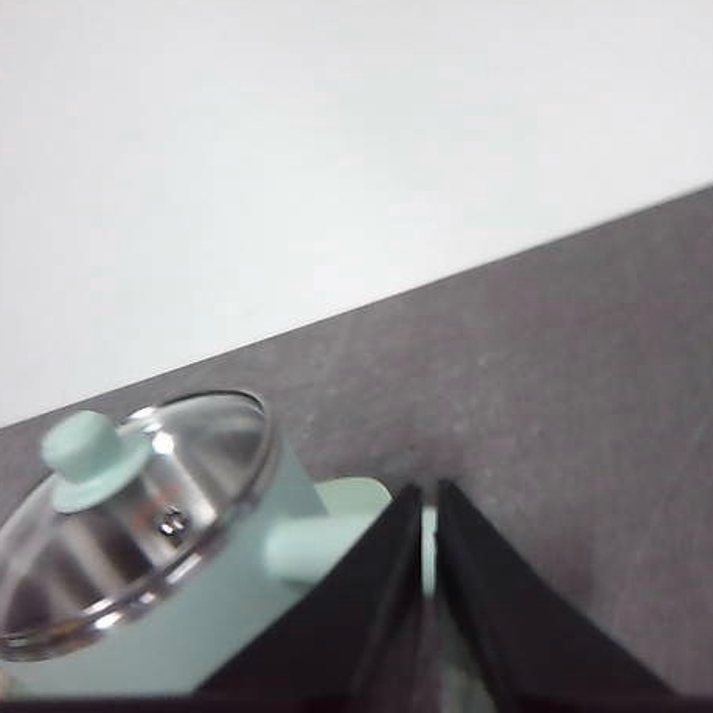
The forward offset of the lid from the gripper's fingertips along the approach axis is 162mm.
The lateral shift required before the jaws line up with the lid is 128mm to the left.
